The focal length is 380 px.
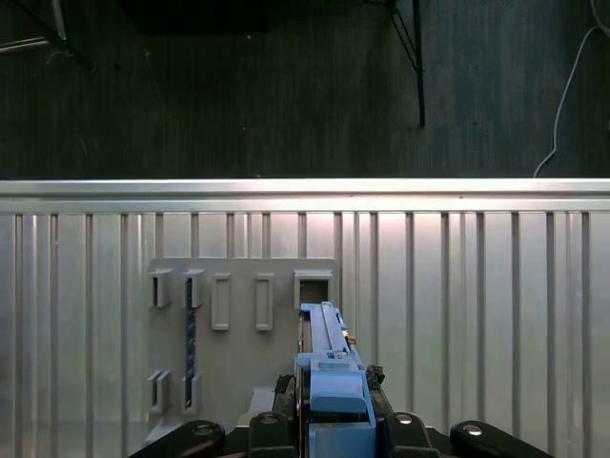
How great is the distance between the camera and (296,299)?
1.263 feet

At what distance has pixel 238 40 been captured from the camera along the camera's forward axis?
124.4 centimetres

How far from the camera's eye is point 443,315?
41.8 centimetres

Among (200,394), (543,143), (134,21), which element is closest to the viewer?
(200,394)

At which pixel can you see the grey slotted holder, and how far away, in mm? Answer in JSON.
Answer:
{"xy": [244, 383], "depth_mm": 406}

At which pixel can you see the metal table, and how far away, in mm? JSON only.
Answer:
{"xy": [477, 316], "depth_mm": 418}

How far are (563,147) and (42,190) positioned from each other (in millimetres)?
1459

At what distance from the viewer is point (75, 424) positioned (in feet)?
1.36

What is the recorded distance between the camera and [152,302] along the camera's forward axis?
15.21 inches

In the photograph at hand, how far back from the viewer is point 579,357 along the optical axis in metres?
0.42

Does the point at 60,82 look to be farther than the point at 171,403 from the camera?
Yes

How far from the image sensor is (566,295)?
419 mm

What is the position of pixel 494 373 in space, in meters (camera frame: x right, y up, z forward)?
(0.211, -0.156, 0.418)

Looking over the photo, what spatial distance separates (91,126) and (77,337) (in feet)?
3.46

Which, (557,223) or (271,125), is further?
(271,125)

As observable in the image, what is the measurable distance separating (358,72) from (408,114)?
0.707 ft

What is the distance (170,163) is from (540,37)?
4.331 ft

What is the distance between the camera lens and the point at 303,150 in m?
1.24

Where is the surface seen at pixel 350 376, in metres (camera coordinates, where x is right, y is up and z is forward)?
(0.016, -0.049, 0.130)
